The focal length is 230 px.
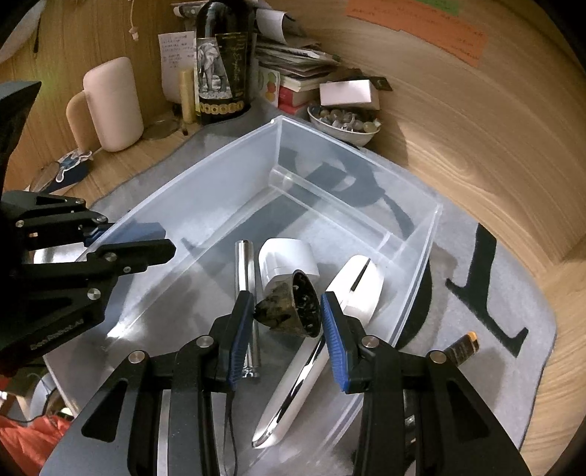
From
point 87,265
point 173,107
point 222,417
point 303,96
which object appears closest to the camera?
point 87,265

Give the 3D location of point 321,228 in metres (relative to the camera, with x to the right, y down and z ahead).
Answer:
(0.028, -0.010, 0.221)

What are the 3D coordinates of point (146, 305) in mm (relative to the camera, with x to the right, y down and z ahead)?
(-118, 54, 154)

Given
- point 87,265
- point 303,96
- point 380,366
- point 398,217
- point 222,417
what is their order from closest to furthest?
point 380,366
point 87,265
point 222,417
point 398,217
point 303,96

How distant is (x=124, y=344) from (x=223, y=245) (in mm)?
124

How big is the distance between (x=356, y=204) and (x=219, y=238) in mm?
130

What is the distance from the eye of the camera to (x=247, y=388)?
13.2 centimetres

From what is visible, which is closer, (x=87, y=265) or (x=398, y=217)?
(x=87, y=265)

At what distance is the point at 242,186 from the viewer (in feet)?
0.681

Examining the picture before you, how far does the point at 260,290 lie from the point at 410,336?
134 mm

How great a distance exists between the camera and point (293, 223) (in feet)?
0.719

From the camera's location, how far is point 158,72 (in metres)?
0.285

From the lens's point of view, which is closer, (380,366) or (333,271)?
(380,366)

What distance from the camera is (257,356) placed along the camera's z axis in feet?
0.447

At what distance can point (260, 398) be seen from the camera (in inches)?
5.08

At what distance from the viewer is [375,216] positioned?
0.207m

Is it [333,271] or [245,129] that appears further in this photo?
[245,129]

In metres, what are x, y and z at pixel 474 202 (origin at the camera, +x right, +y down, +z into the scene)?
(0.301, -0.061, 0.291)

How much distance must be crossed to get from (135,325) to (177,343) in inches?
1.61

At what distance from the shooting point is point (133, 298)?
0.154 m

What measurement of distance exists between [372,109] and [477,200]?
224mm

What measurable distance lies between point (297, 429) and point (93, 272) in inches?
6.22

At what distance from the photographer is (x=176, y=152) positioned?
0.263 meters
